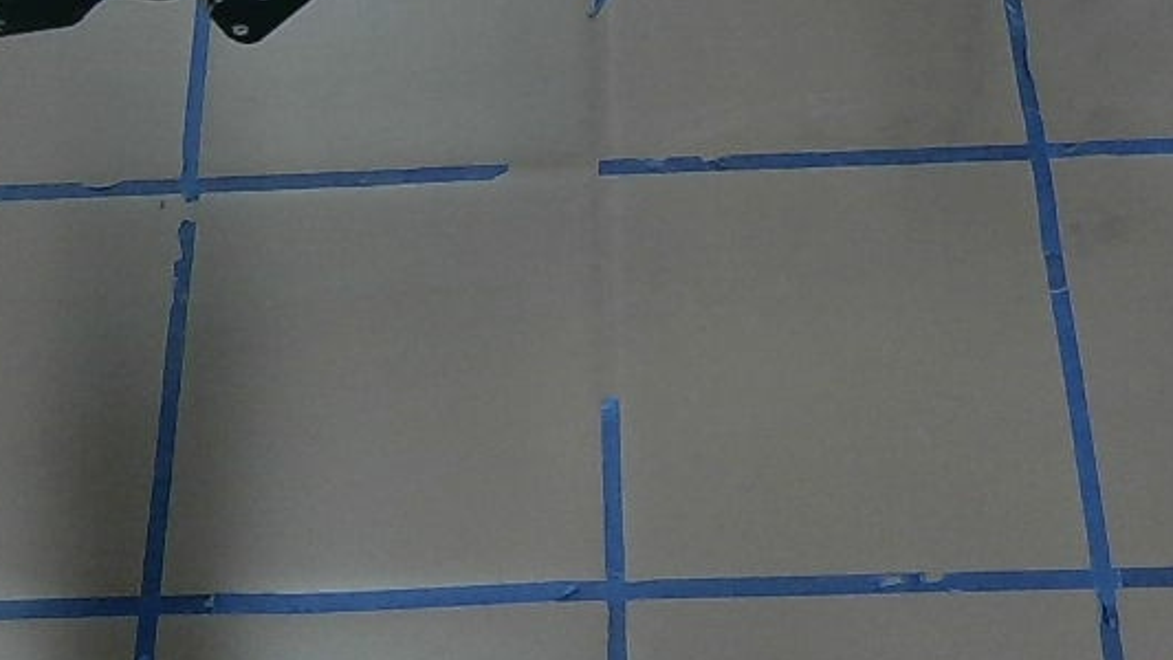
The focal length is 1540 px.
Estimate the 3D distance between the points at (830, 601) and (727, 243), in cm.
20.3
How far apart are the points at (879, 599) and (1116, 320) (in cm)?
20.4
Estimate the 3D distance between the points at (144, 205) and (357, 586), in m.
0.259
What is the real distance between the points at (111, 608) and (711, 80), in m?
0.440
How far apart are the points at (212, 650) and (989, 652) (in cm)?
39.2
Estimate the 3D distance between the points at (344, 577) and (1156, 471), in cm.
42.4
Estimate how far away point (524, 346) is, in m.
0.840
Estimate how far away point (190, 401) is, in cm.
83.8
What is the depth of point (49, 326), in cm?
86.5
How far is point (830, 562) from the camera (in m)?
0.788
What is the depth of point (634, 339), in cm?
83.8
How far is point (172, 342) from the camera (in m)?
0.855
